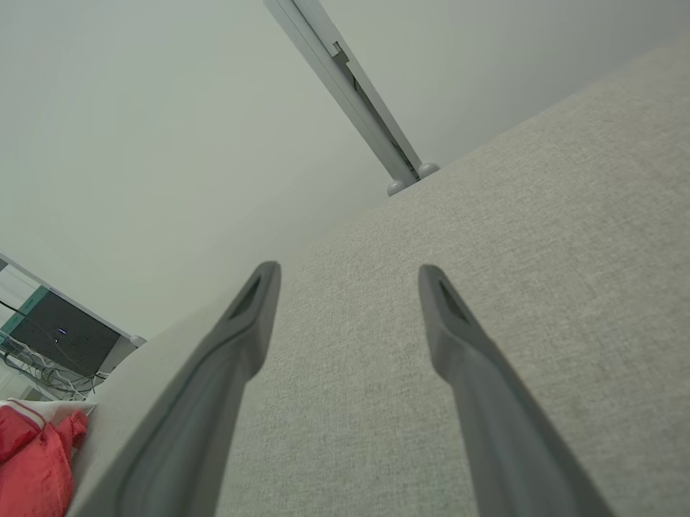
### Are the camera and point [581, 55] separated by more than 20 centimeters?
Yes.

